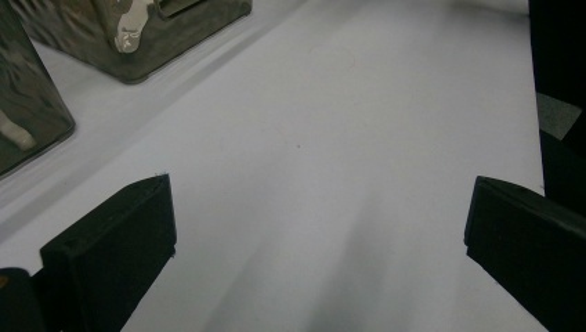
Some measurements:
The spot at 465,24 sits 32.8 cm from the camera.
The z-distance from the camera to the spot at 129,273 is 6.4 cm.
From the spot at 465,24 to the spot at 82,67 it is 36.9 cm.
